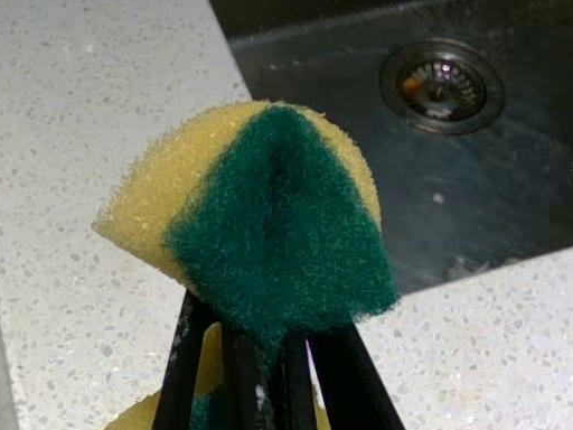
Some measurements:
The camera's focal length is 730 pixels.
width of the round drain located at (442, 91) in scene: 11.8 centimeters
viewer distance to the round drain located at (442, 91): 69.6 centimeters
